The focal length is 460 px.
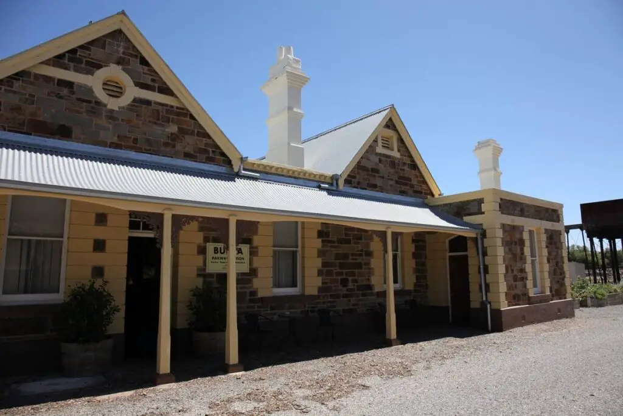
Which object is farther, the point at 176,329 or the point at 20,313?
the point at 176,329

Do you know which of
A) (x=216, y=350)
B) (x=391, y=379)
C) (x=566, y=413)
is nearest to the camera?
(x=566, y=413)

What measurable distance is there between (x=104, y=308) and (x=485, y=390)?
544cm

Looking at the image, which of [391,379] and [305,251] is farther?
[305,251]

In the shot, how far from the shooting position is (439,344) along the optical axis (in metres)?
9.16

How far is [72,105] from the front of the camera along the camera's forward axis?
731 centimetres

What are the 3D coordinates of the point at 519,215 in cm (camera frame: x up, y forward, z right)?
(-21, 1220, 551)

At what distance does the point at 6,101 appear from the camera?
677 cm

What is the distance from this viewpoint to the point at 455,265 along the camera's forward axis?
12.3m

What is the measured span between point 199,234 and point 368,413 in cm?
494

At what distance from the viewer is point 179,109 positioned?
27.6 ft

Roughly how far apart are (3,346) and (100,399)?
227 centimetres

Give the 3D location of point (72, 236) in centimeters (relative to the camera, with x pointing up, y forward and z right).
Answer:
(-44, 722, -375)

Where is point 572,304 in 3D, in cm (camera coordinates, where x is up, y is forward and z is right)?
(-284, 1360, 771)

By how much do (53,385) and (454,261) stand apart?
9684 mm

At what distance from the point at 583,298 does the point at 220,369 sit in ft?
47.6

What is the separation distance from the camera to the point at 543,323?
12055mm

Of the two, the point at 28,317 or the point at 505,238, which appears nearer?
the point at 28,317

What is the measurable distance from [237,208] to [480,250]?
6.89 metres

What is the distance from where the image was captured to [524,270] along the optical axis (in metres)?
12.0

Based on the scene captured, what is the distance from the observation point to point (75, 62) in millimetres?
7434

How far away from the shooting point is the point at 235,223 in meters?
6.97

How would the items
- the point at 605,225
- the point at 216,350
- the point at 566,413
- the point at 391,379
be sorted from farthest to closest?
the point at 605,225 > the point at 216,350 > the point at 391,379 > the point at 566,413
